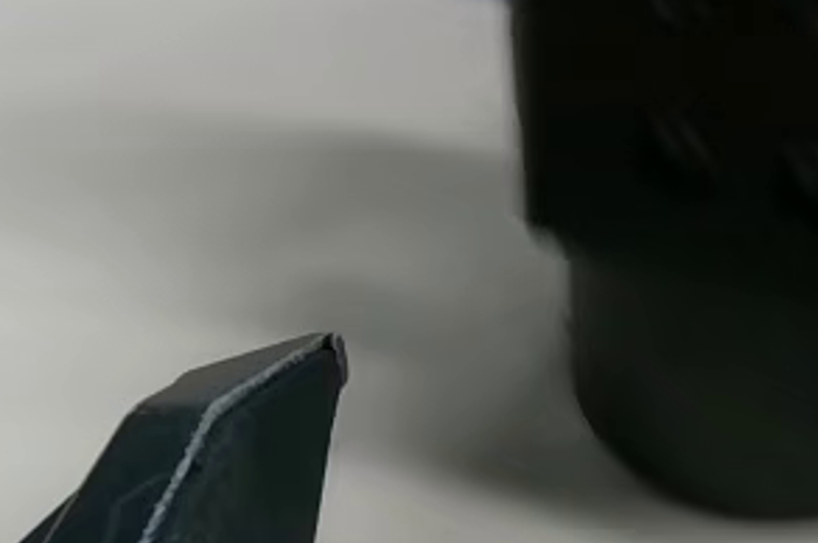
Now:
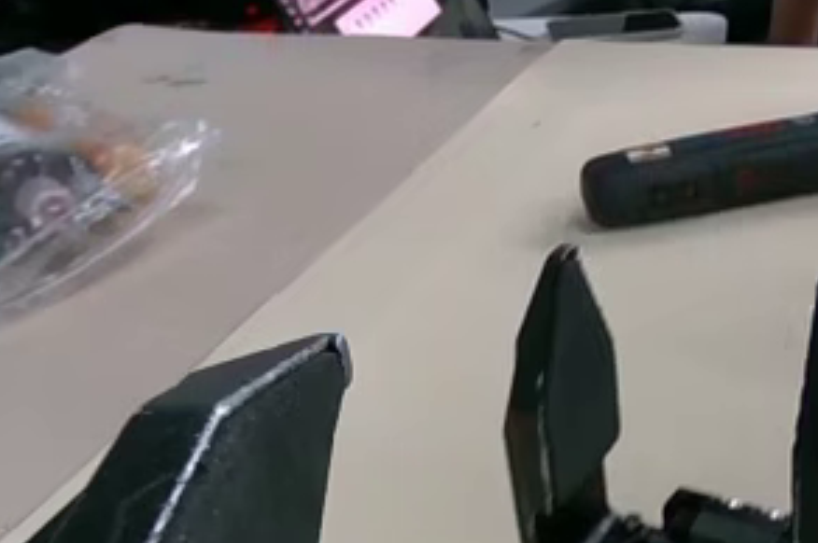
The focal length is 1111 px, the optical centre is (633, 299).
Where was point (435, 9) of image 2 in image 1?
out of view
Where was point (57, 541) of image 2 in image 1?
on the gripper
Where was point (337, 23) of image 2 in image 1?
out of view
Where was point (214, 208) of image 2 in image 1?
out of view
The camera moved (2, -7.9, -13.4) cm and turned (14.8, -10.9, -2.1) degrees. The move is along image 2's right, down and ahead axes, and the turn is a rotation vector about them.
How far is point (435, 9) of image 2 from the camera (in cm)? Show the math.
Same point in image 1: out of view, so can't triangulate
Estimated depth: about 112.5 cm
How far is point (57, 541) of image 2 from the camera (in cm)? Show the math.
Same point in image 1: it moves with the camera, so can't triangulate
Estimated depth: about 6.6 cm
